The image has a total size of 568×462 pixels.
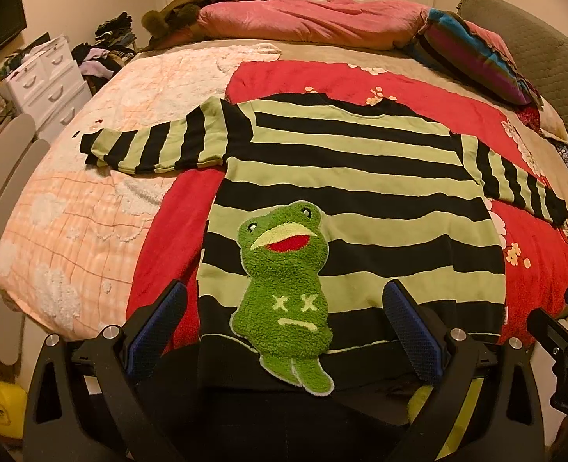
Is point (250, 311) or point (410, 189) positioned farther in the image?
point (410, 189)

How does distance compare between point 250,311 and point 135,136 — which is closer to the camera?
point 250,311

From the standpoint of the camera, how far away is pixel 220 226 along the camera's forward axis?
274mm

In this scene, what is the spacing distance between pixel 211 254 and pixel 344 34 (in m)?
0.873

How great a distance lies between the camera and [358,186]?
32.2cm

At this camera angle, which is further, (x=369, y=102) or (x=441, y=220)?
(x=369, y=102)

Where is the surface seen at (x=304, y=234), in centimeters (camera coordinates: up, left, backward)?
(-0.3, -2.3, -26.4)

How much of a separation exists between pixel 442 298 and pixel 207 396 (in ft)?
0.811

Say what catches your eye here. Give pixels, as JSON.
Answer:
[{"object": "peach checked quilt", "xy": [69, 218]}]

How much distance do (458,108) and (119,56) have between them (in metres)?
2.187

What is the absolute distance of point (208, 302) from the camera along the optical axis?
20.3cm

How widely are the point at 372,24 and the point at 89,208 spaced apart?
40.11 inches

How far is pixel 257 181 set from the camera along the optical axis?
31.9cm

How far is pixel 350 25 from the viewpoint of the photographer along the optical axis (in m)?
0.607

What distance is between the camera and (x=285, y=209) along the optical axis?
281 mm

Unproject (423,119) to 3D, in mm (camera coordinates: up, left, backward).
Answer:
(228, -291, -400)

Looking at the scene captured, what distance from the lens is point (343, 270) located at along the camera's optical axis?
0.265 meters

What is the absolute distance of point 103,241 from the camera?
288 mm
